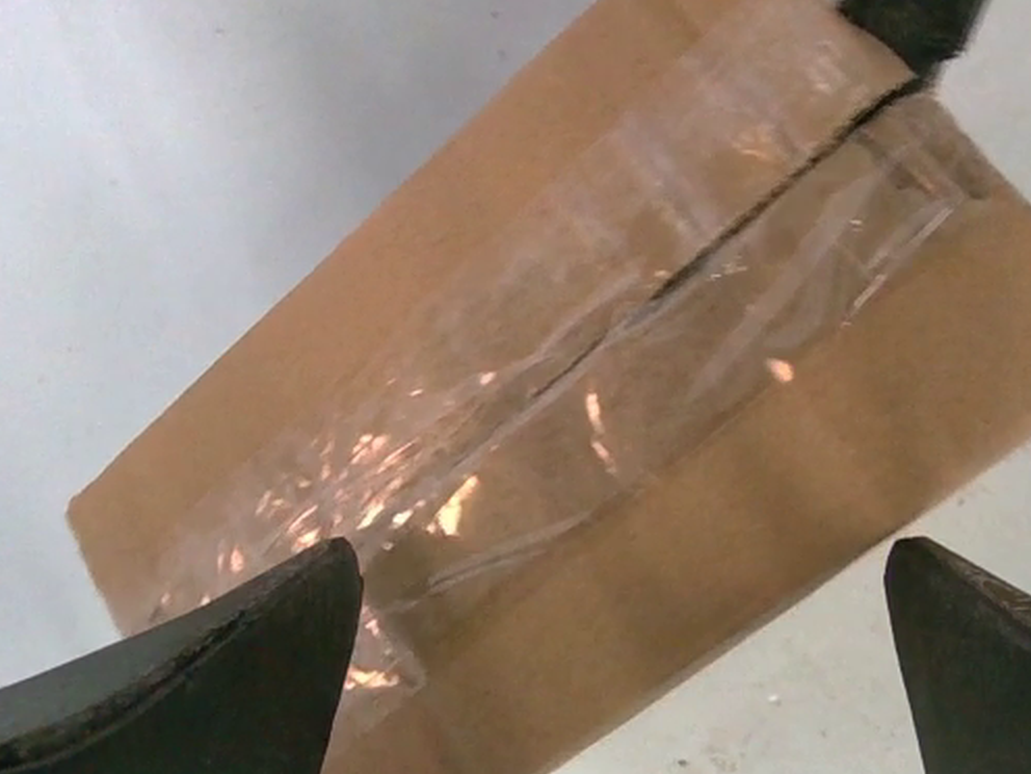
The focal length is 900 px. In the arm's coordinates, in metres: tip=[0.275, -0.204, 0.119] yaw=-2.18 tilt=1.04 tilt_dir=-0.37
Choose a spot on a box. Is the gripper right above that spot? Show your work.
Box: pixel (705, 313)
Spot straight below the gripper: (621, 555)
Error right in the image ≈ 0.019 m
Error up in the image ≈ 0.037 m
Image right, in the arm's axes = (cos(yaw), sin(yaw)) = (cos(-2.18), sin(-2.18)) = (-0.572, -0.820)
Image up, in the arm's axes = (-sin(yaw), cos(yaw)) = (0.820, -0.572)
Move = error right × image right + error up × image up = 0.019 × (-0.572, -0.820) + 0.037 × (0.820, -0.572) = (0.019, -0.037) m
New position = tip + move = (0.275, -0.204) + (0.019, -0.037) = (0.294, -0.241) m
Length of the move = √(0.019² + (-0.037)²) = 0.042 m
Lined up (within 0.02 m)? 0.042 ≥ 0.02, so no
